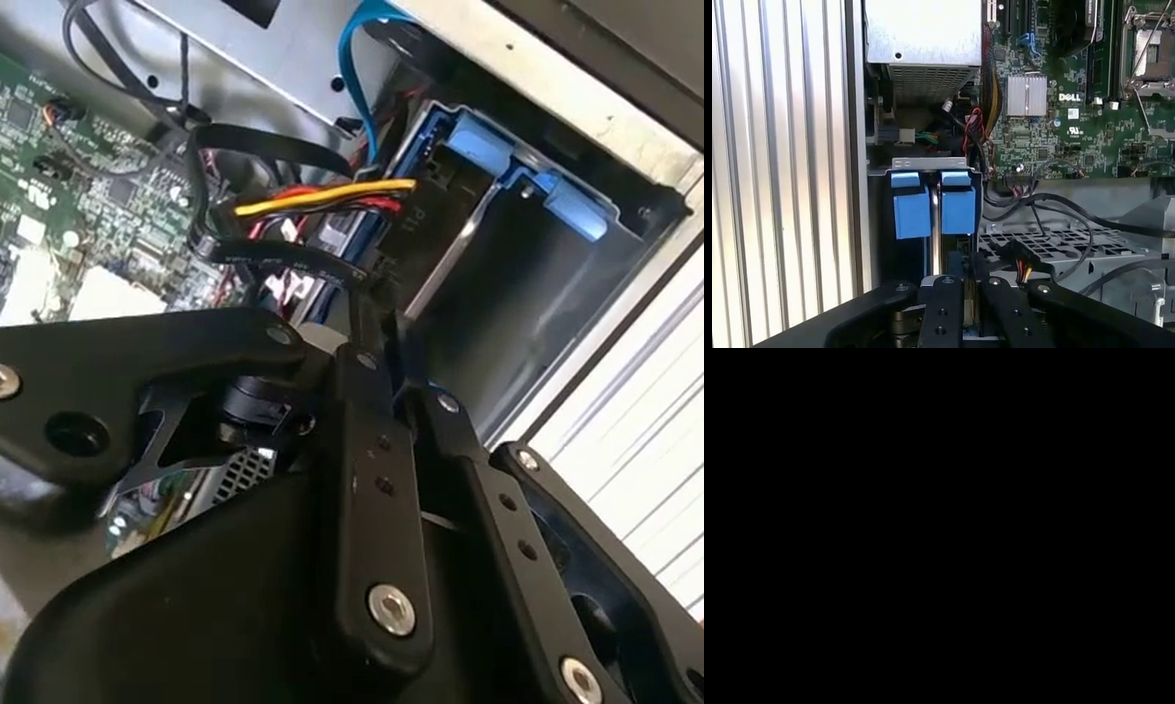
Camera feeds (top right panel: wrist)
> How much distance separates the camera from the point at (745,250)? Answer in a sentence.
Looking through the camera, the point at (745,250) is about 31.3 centimeters away.
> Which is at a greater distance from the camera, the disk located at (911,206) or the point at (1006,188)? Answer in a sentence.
For the disk located at (911,206) versus the point at (1006,188), the deeper object is the point at (1006,188).
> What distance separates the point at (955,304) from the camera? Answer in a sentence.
From where the picture was taken, the point at (955,304) is about 9.4 centimeters away.
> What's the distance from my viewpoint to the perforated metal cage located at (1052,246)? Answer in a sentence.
The z-distance from the camera to the perforated metal cage located at (1052,246) is 28.8 centimeters.
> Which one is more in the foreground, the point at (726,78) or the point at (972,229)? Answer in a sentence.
In the depth comparison of the point at (726,78) and the point at (972,229), the closer one is the point at (972,229).
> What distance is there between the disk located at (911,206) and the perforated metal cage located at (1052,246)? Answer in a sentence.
The direct distance between the disk located at (911,206) and the perforated metal cage located at (1052,246) works out to 18.1 centimeters.
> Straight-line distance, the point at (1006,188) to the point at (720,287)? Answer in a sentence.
The actual distance between the point at (1006,188) and the point at (720,287) is close to 33.8 centimeters.
